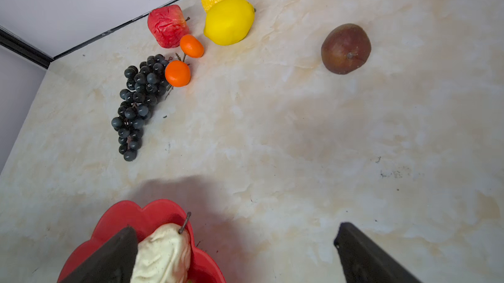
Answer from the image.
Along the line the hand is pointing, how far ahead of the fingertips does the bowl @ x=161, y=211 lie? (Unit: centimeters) The bowl @ x=161, y=211: 11.1 cm.
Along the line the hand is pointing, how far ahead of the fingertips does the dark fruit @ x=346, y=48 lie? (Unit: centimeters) The dark fruit @ x=346, y=48: 17.5 cm.
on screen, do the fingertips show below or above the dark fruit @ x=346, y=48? In the image, the fingertips are below the dark fruit @ x=346, y=48.
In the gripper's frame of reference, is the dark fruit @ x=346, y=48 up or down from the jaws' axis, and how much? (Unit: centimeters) Move the gripper 5.1 cm up.
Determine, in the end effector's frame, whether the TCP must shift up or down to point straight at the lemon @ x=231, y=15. Shift up.
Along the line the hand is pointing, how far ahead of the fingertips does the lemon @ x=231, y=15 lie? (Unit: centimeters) The lemon @ x=231, y=15: 28.5 cm.
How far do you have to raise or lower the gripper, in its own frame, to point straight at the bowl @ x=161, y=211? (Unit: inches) Move 4.4 in down.
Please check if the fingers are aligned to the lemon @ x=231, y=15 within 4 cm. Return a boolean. false
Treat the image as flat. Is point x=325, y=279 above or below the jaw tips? Point x=325, y=279 appears below the jaw tips in the image.
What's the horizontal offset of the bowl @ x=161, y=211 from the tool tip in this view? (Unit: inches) Best guess: 3.6 in to the left.
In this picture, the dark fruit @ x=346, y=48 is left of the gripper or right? Right, as far as I can tell.
